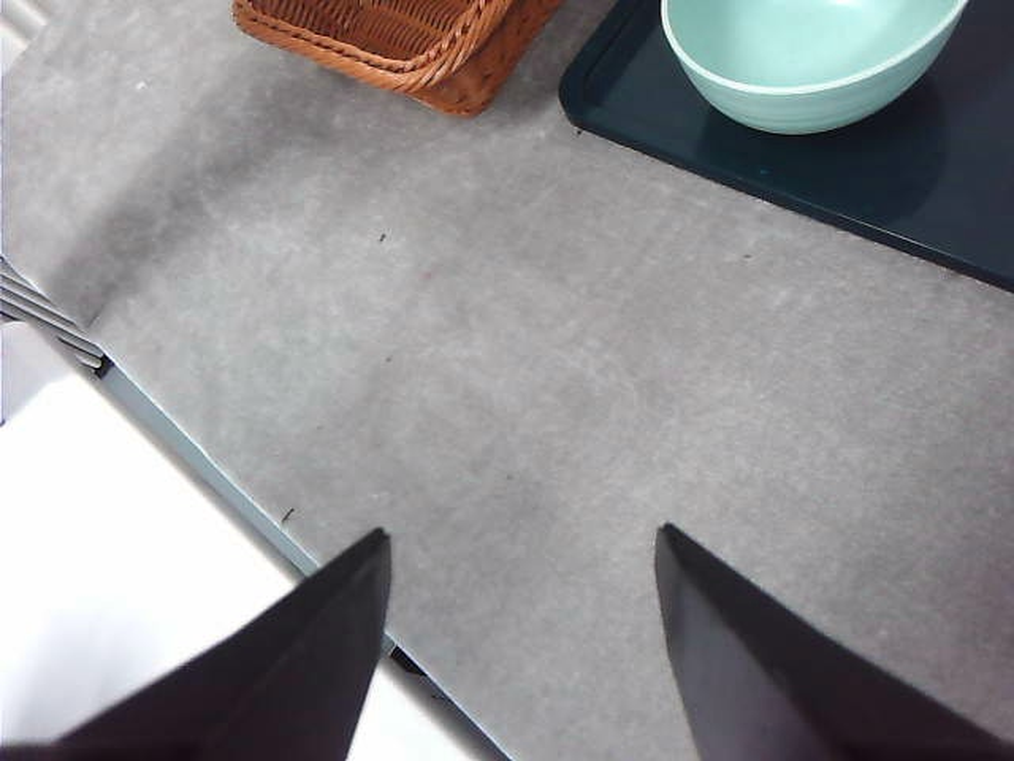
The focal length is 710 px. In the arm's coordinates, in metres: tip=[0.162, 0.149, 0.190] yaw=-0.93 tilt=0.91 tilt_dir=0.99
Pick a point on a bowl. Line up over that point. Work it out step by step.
Bowl: pixel (808, 54)
Going straight down, the gripper lands at: (703, 652)
Offset right in the image ≈ 0.078 m
Offset up in the image ≈ 0.261 m
Image right, in the arm's axes = (cos(yaw), sin(yaw)) = (cos(-0.93), sin(-0.93)) = (0.598, -0.802)
Image up, in the arm's axes = (-sin(yaw), cos(yaw)) = (0.802, 0.598)
Move = offset right × image right + offset up × image up = 0.078 × (0.598, -0.802) + 0.261 × (0.802, 0.598) = (0.256, 0.094) m
New position = tip + move = (0.162, 0.149) + (0.256, 0.094) = (0.418, 0.243) m
Distance to move = √(0.256² + 0.094²) = 0.273 m
Lined up to begin with (within 0.02 m)? 0.273 ≥ 0.02, so no
